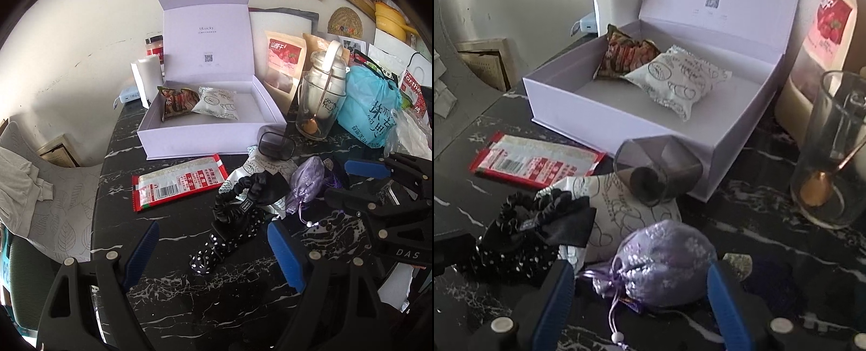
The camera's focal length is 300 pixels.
From the camera, how far is the box near x=594, y=115, in cm? Answer: 26.3
What distance is the point at x=584, y=289 from the camera at, in cm? Answer: 19.9
Give me the difference in range between the point at x=721, y=81 and the point at x=820, y=113, the first being farther. In cm, please. Answer: 16.7
Where along the depth axis is the point at x=466, y=235, counting from the camera, in cm? Answer: 13.1
Work out how far the point at x=721, y=81 is from the box near x=594, y=115. In cm, please. Answer: 17.5
From this vantage point, how far off is the point at x=539, y=38, in cm? Answer: 79.6
